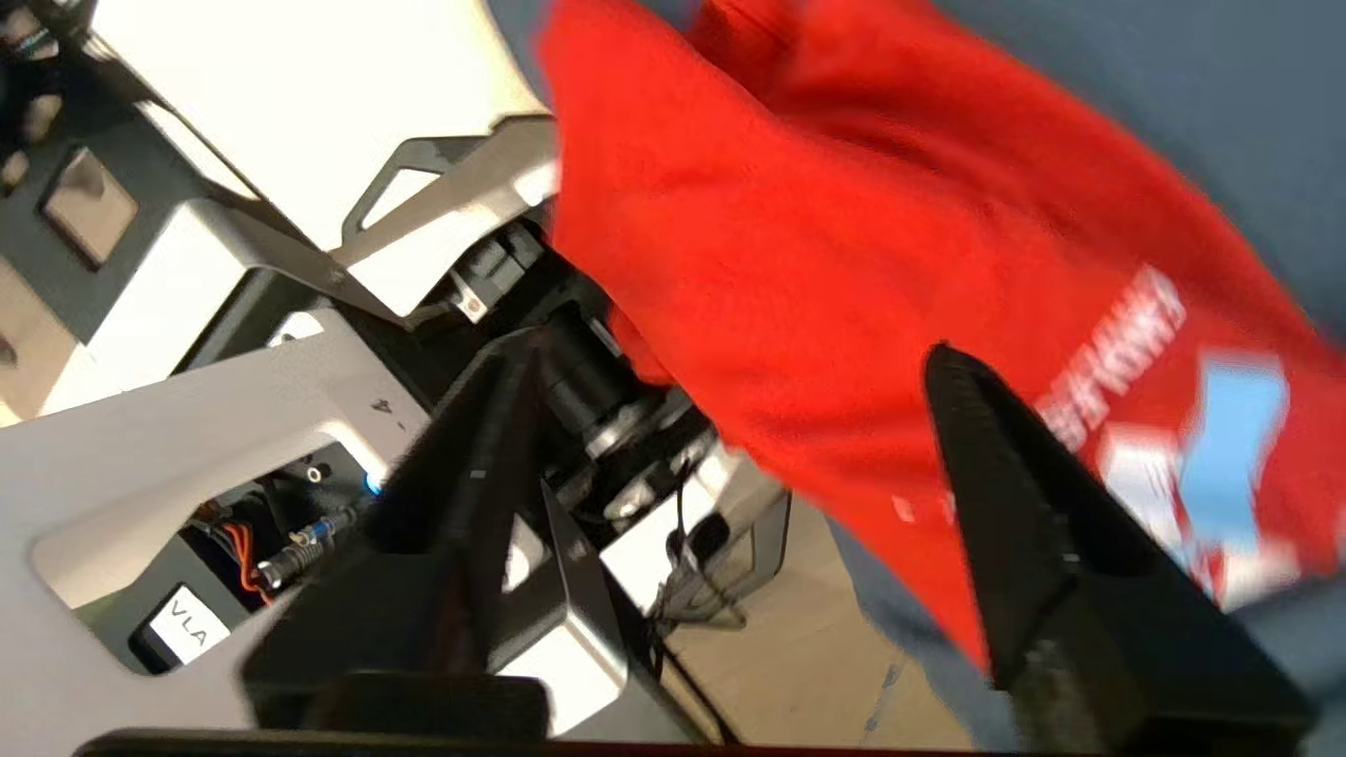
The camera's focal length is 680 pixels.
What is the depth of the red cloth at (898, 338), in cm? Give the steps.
Actual span: about 16.1 cm
Endpoints: (781, 476), (1092, 112)
Span in pixels = sqrt((1092 - 781)^2 + (476 - 112)^2) = 479 px
Depth = focal length * actual span / span in pixels = 680 * 16.1 / 479 = 22.9 cm
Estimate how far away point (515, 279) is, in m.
0.755
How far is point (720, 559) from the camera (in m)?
0.646
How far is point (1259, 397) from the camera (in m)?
0.199
